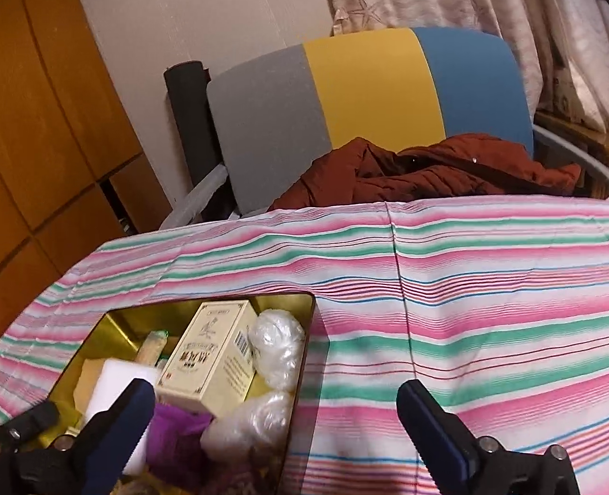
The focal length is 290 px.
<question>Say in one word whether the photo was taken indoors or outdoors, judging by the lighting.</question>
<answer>Indoors</answer>
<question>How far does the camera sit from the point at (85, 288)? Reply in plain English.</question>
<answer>From the look of it, the point at (85, 288) is 0.490 m from the camera.</answer>
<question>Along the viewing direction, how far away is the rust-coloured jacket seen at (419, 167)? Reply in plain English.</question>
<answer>The distance from the camera to the rust-coloured jacket seen at (419, 167) is 0.530 m.</answer>
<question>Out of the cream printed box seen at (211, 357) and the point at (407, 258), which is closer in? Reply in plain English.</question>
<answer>Weighing the cream printed box seen at (211, 357) against the point at (407, 258) for camera distance, the nearer is the cream printed box seen at (211, 357).</answer>
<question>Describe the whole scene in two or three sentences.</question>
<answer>An open gold-coloured container holding a cream printed box and several wrapped items sits on a surface covered with a striped cloth. Behind it is a seat with a multicoloured backrest and a rust-coloured garment lying on it, with wooden cabinets to the left and a curtain at the upper right. Dark gripper fingers show at the bottom of the view.</answer>
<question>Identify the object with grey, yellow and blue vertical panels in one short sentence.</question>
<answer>It is the backrest of a chair.</answer>
